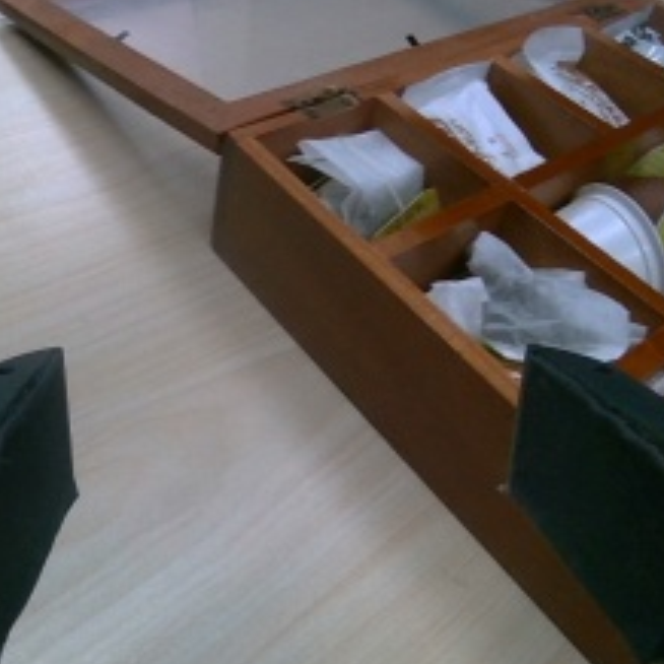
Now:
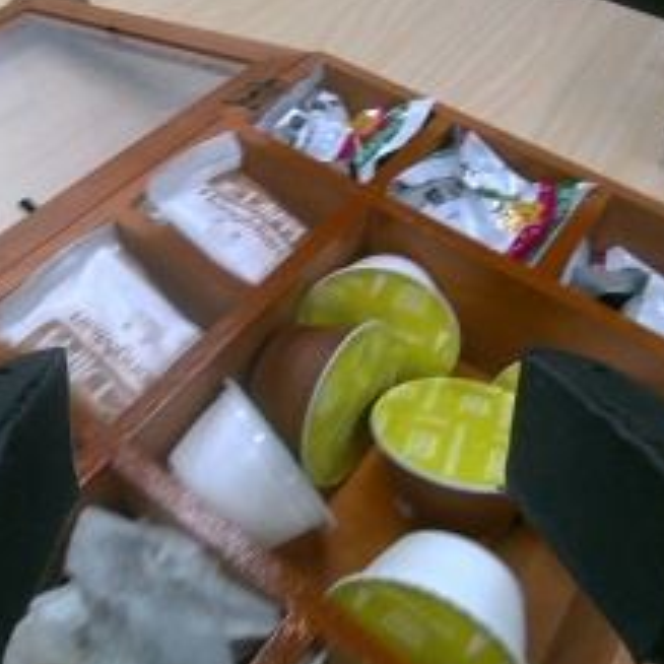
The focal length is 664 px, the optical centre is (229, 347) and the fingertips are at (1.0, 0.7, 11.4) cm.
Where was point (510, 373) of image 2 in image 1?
out of view
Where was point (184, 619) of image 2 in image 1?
[583, 303]
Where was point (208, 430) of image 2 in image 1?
[577, 211]
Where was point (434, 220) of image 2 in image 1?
out of view
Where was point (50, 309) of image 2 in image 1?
[436, 110]
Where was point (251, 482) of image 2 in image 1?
[620, 246]
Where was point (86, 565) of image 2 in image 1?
[489, 262]
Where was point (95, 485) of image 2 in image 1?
[490, 219]
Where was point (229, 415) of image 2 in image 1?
[597, 202]
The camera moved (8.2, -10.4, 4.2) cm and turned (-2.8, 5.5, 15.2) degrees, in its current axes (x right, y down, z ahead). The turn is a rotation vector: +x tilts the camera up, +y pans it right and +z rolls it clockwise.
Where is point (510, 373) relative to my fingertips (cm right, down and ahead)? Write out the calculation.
Match in image 1: out of view, so can't triangulate
Estimated depth ≈ 20.9 cm
Right of the camera = (x − centre x) × depth / focal length = (510 − 229) × 20.9 / 664 = 8.8 cm
Down from the camera = (y − centre y) × depth / focal length = (373 − 347) × 20.9 / 664 = 0.8 cm
Offset = (right, down, depth) − fingertips = (8.8, 0.8, 20.9) − (1.0, 0.7, 11.4) = (7.8, 0.1, 9.5) cm
Would closing now pinch that exact spot? no
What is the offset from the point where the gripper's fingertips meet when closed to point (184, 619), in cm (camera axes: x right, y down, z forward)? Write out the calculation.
Match in image 1: (583, 303)
Lens distortion: small
Without the rotation = (583, 303) rotated by (2.8, -5.5, -15.2) degrees = (481, 193)
Parallax in y = 193 − 619 = -426 px
Pixels from centre = 193 − 347 = -154 px
Depth = (focal length × move down − pixels from centre × move ahead) / parallax = (664 × (-10.4) − (-154) × 4.2) / (-426) = (-6905.6 − (-646.8)) / (-426) = -6258.8 / (-426) = 14.7 cm
Right of the camera = (x − centre x) × depth / focal length = (184 − 229) × 14.7 / 664 = -1.0 cm
Down from the camera = (y − centre y) × depth / focal length = (619 − 347) × 14.7 / 664 = 6.0 cm
Offset = (right, down, depth) − fingertips = (-1.0, 6.0, 14.7) − (1.0, 0.7, 11.4) = (-2.0, 5.3, 3.3) cm
Would closing now pinch that exact spot? no
